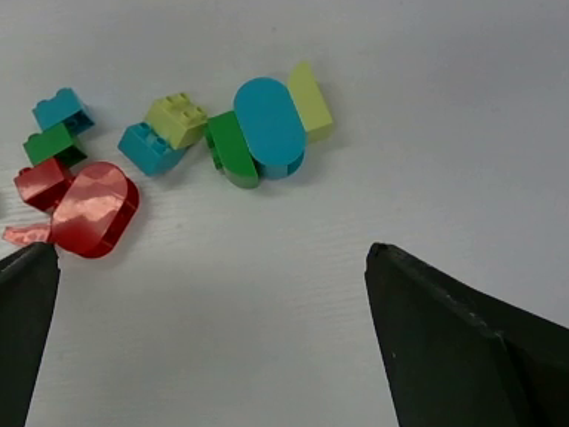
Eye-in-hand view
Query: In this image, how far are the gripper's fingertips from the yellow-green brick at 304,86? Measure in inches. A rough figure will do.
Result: It's 10 inches.
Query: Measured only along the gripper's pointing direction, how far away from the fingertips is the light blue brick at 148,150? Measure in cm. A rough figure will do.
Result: 18 centimetres more.
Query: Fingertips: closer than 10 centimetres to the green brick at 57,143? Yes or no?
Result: No.
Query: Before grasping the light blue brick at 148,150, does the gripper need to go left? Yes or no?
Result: Yes.
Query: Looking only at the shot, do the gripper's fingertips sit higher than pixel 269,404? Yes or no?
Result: Yes.
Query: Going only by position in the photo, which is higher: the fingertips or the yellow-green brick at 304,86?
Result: In the photo, the yellow-green brick at 304,86 appears higher than the fingertips.
